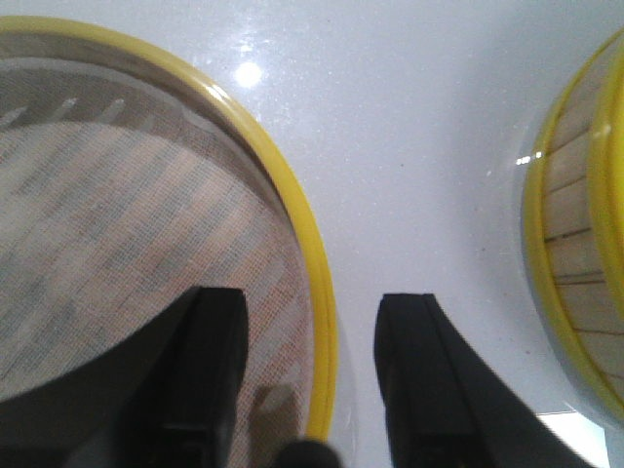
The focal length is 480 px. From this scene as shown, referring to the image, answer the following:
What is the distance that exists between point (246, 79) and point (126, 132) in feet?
0.20

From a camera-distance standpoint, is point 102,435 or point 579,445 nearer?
point 102,435

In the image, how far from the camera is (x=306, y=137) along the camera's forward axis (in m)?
0.22

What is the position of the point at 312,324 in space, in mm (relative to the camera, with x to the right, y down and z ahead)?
(0, 38, 161)

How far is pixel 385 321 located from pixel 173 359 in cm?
4.5

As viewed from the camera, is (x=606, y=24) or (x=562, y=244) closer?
(x=562, y=244)

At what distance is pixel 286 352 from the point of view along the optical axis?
184 millimetres

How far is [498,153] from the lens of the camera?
0.22 meters

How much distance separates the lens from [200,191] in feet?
0.65

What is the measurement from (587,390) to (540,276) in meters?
0.05

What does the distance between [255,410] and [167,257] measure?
70mm

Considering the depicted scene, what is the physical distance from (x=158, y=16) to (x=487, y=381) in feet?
0.74

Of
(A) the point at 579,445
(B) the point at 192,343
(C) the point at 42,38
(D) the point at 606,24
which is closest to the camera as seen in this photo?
(B) the point at 192,343

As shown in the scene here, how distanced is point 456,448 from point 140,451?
0.154ft

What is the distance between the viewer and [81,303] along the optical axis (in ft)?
0.63

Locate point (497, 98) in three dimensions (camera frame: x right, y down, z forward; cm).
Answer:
(8.6, -5.3, 22.5)

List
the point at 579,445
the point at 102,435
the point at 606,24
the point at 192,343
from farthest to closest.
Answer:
the point at 606,24
the point at 579,445
the point at 192,343
the point at 102,435

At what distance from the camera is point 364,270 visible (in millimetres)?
211

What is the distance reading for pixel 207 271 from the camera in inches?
7.64

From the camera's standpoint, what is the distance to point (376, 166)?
22.0cm

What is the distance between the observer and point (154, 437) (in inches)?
2.94

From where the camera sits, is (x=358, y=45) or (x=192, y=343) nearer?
(x=192, y=343)

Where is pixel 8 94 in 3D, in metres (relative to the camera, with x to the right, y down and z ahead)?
(-0.121, -0.047, 0.192)
